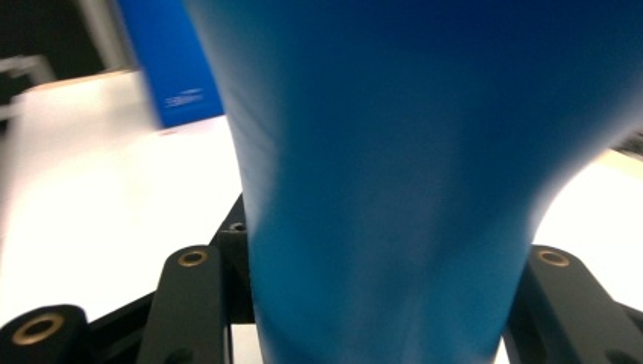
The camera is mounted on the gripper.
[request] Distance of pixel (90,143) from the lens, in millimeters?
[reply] 350 mm or so.
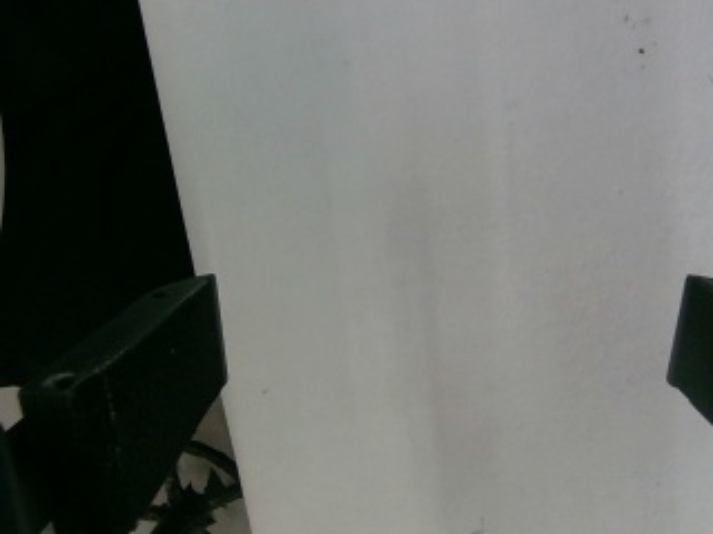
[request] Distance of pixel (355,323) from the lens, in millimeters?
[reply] 199 mm or so.
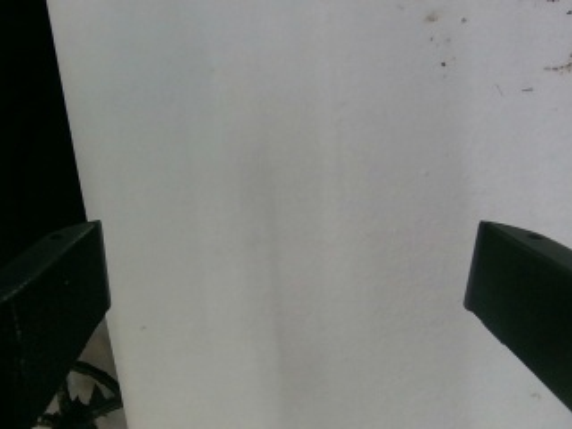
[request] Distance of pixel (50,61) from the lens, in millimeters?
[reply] 284 mm or so.
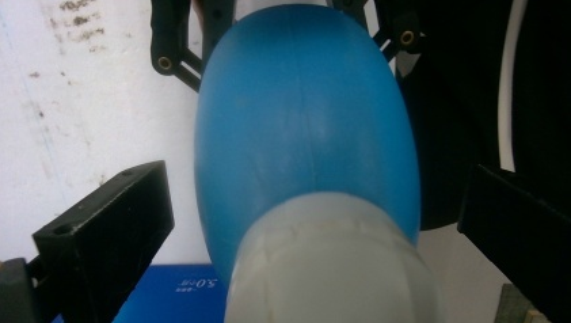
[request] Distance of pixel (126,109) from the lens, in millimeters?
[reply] 243 mm or so.
